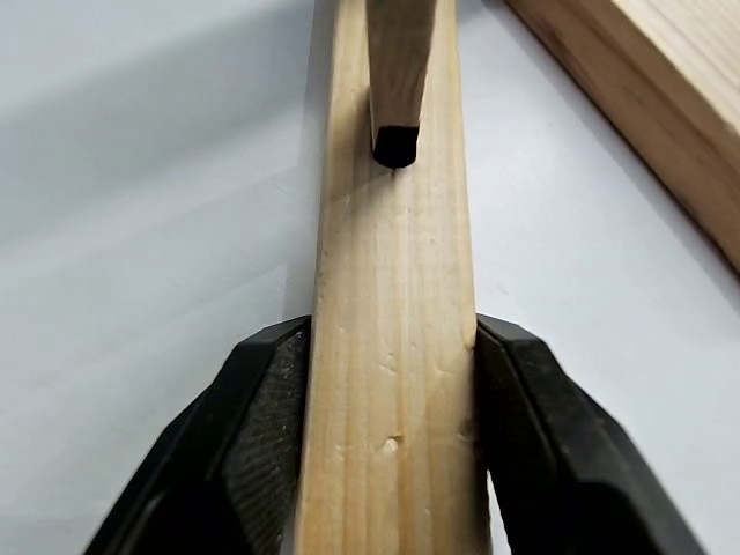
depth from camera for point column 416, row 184 approximately 3.8 inches
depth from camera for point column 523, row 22 approximately 6.3 inches
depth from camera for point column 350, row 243 approximately 3.5 inches
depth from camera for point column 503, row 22 approximately 6.3 inches
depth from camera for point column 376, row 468 approximately 2.9 inches
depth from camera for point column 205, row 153 approximately 4.5 inches
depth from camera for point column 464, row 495 approximately 2.8 inches
